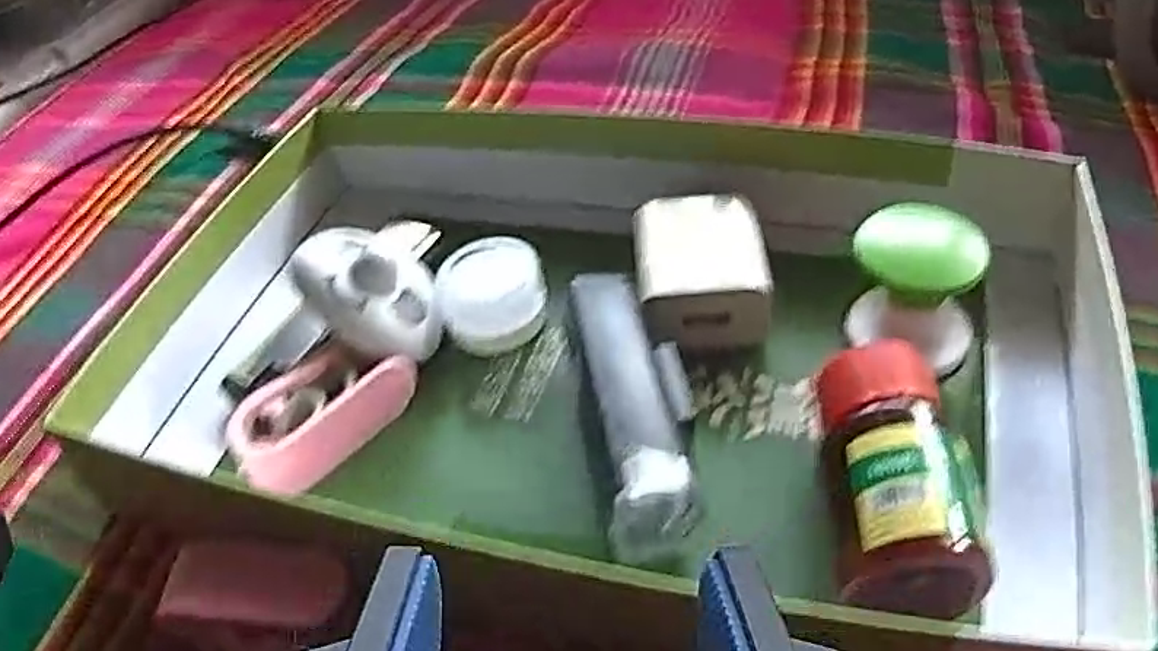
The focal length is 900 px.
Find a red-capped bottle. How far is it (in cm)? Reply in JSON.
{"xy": [903, 495], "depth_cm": 15.5}
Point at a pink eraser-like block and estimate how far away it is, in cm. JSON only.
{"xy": [254, 586], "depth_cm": 17.2}
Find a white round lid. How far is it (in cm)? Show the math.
Location: (490, 294)
Opposite edges: (467, 243), (518, 346)
Apparent size = √((518 - 467)² + (346 - 243)²) = 115 px
Real size ≈ 3.2 cm
Distance from the camera = focal length × real size / apparent size = 900 × 3.2 / 115 = 25.0 cm
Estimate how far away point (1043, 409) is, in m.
0.201
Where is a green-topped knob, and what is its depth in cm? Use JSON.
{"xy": [921, 254], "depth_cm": 20.1}
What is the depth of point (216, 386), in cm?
24.5
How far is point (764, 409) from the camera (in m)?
0.214
